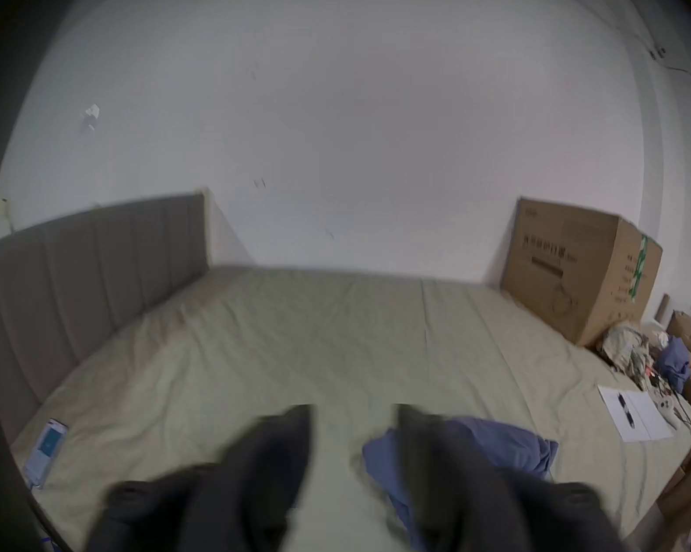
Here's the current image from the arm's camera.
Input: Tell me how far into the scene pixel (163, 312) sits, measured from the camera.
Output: about 59.3 centimeters
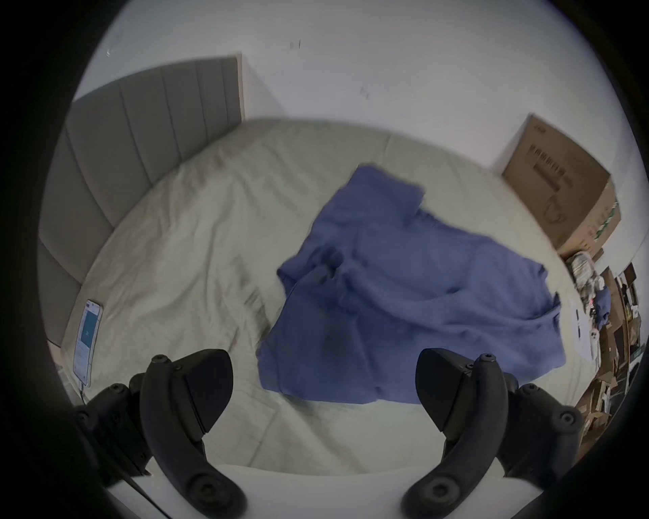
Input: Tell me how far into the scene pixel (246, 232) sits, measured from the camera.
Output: about 27.5 centimeters
